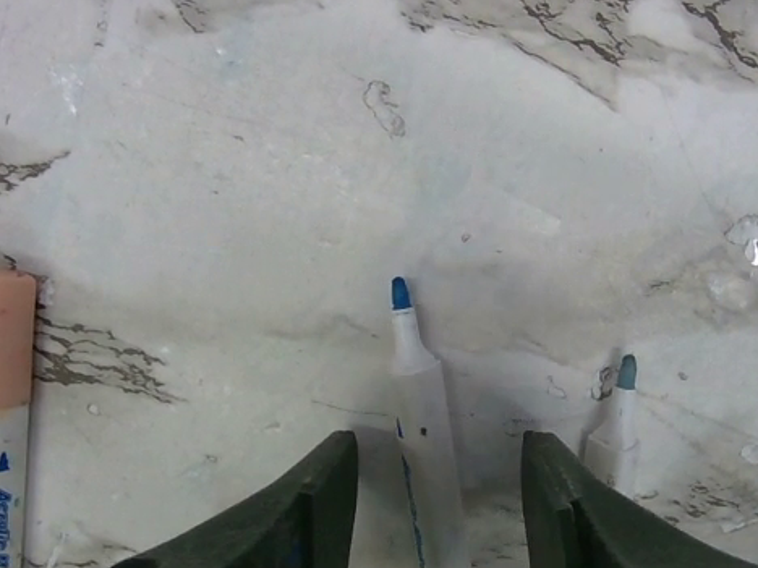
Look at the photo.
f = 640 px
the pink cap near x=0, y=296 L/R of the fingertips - Left.
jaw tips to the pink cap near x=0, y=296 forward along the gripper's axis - 1.7 cm.
